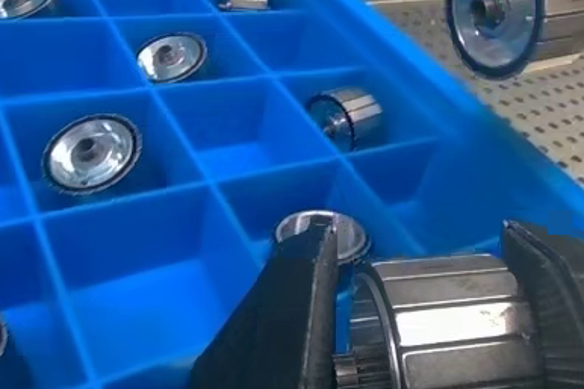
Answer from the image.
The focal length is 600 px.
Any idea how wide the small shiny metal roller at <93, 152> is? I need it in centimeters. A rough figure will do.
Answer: 3 centimeters
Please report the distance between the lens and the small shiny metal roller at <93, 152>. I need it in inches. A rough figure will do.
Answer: 8 inches
